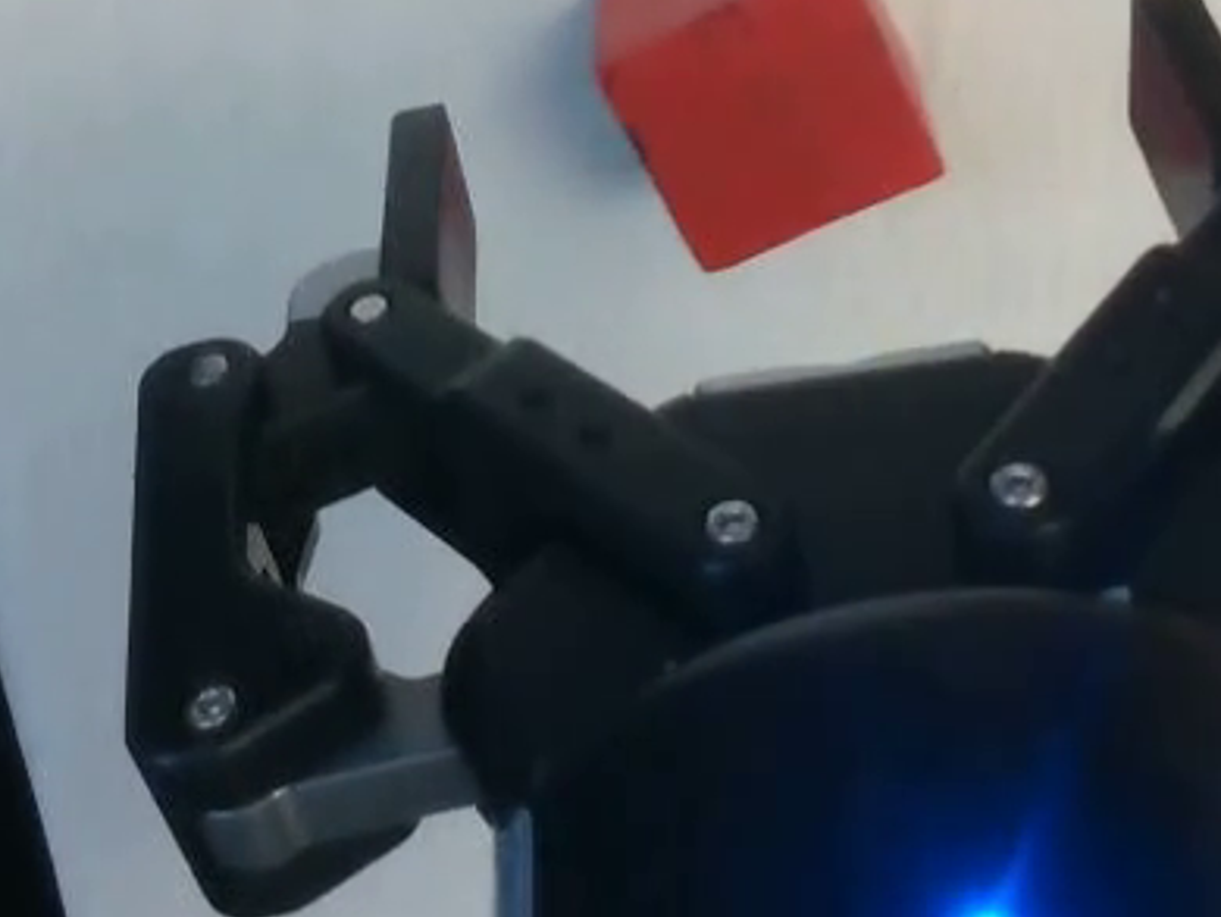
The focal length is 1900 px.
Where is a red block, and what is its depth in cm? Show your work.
Position in the image: (749, 64)
Endpoints: (630, 134), (883, 19)
Span in the image = √((883 − 630)² + (134 − 19)²) = 278 px
Actual span ≈ 4.8 cm
Distance = focal length × actual span ÷ span in the image = 1900 × 4.8 ÷ 278 = 32.8 cm
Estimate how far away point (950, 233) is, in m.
0.406
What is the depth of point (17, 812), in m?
1.421
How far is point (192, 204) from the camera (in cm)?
41.7
